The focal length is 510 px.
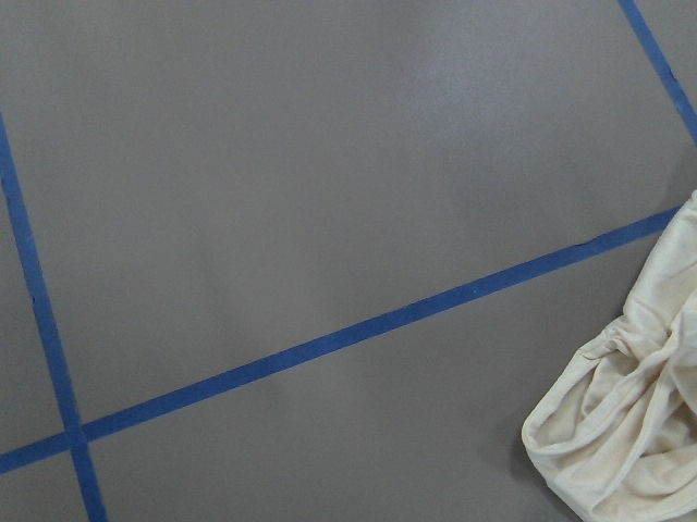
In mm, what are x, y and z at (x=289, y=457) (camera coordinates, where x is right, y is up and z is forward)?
(-32, -104, 273)

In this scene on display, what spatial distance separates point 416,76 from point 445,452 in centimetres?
22.2

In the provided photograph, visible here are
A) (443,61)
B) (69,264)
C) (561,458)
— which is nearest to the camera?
(561,458)

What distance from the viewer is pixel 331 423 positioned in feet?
0.906

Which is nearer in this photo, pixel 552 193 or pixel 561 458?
pixel 561 458

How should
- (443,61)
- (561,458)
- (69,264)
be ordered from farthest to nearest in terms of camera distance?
1. (443,61)
2. (69,264)
3. (561,458)

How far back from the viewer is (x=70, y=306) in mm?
286

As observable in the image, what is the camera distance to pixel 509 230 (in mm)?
296

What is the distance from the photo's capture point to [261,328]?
0.285 meters

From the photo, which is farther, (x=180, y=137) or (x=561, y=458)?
(x=180, y=137)

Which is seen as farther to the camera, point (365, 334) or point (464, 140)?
point (464, 140)

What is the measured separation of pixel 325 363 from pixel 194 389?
0.240 feet

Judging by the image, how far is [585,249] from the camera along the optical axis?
0.966ft

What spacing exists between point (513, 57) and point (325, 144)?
131mm

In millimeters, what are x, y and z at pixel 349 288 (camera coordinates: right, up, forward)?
(0, -14, 289)

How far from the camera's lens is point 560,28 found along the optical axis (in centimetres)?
32.0

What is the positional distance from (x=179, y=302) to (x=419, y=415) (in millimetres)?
148

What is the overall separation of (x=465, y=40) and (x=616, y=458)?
0.841 ft

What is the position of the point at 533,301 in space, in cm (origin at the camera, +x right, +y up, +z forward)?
(10.5, -2.2, 28.9)

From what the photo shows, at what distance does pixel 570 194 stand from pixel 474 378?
124mm

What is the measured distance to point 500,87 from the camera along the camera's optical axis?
1.025 ft

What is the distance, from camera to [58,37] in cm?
31.6

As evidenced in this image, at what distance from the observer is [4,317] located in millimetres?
285
